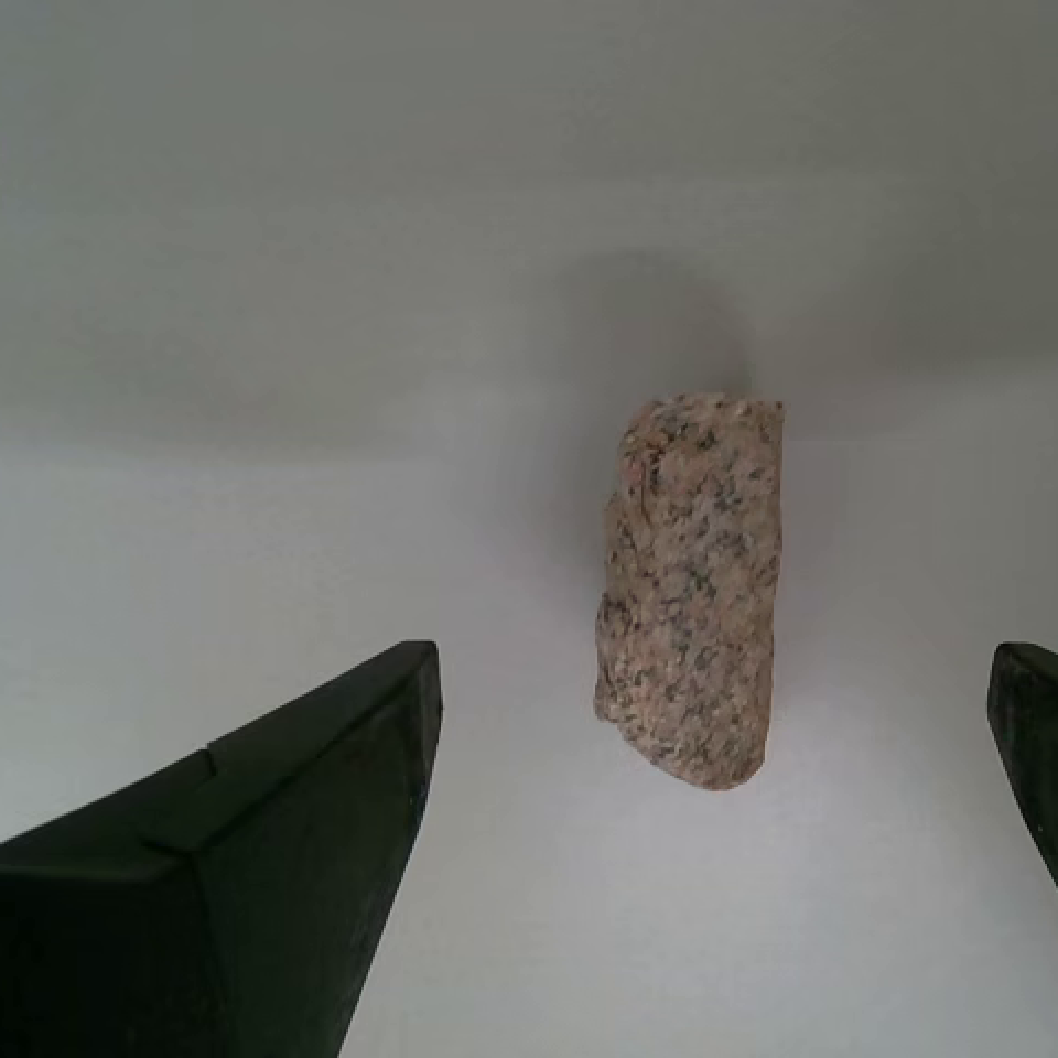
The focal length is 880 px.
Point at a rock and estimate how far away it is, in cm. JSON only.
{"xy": [695, 505], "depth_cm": 12.1}
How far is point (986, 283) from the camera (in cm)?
14.6
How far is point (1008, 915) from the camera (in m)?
0.176
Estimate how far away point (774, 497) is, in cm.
12.9
